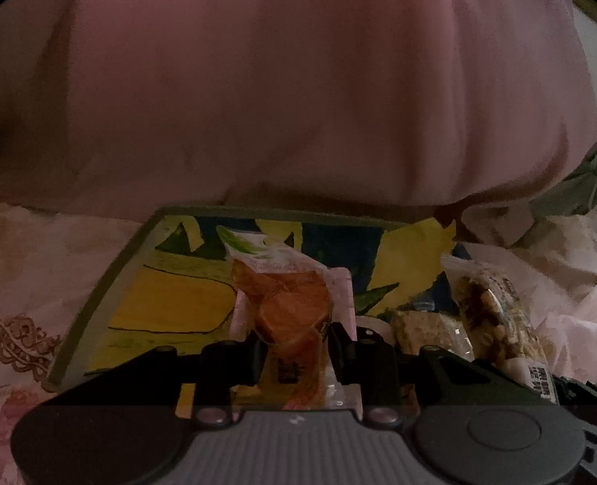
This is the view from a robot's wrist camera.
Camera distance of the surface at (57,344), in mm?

around 180 millimeters

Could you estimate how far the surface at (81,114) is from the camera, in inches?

around 14.4 inches

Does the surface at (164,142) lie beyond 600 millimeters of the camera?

no

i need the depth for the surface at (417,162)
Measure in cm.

around 32.5 centimeters

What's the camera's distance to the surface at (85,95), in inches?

around 13.6 inches

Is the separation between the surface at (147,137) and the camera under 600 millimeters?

yes

